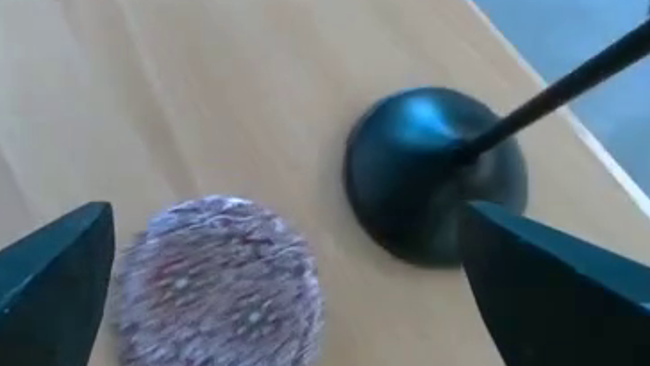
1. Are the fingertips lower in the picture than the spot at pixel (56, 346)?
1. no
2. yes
1. no
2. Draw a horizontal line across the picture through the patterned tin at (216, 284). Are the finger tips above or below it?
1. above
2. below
1. above
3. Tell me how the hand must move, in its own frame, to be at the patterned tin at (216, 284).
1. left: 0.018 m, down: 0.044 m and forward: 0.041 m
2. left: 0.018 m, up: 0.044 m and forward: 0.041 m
1. left: 0.018 m, down: 0.044 m and forward: 0.041 m
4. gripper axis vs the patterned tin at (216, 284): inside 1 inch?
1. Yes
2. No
2. No
